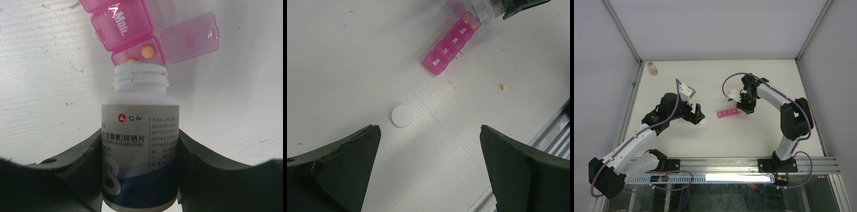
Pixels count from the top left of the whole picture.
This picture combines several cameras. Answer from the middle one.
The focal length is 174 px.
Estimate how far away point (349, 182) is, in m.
0.097
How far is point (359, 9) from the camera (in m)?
0.307
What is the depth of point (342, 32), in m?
0.295
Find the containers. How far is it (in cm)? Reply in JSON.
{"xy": [448, 49], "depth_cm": 31.5}
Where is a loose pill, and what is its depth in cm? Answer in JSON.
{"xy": [503, 87], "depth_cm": 35.6}
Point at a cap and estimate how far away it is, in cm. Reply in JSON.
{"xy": [402, 115], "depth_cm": 30.1}
